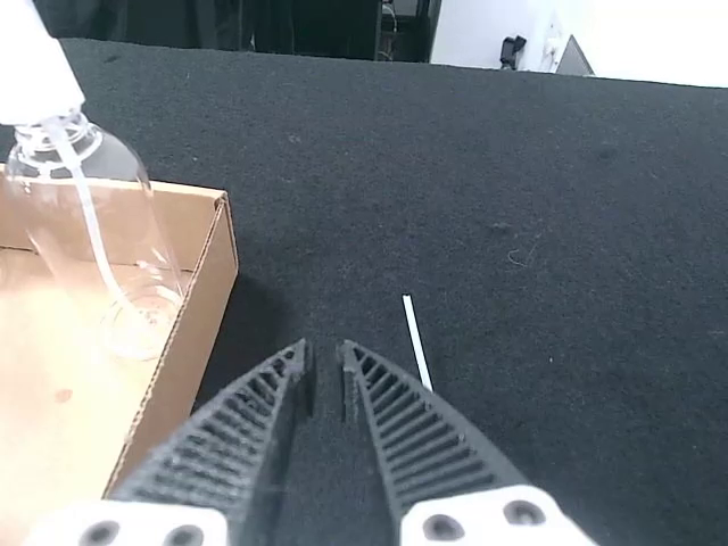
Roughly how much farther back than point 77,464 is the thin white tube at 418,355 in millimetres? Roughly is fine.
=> 45
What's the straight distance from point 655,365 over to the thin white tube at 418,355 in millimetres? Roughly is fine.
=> 116
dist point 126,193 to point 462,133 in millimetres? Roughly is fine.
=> 261
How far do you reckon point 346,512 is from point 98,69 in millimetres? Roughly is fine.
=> 377
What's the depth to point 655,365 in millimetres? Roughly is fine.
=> 254
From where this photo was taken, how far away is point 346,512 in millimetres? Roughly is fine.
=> 206
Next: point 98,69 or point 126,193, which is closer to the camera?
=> point 126,193
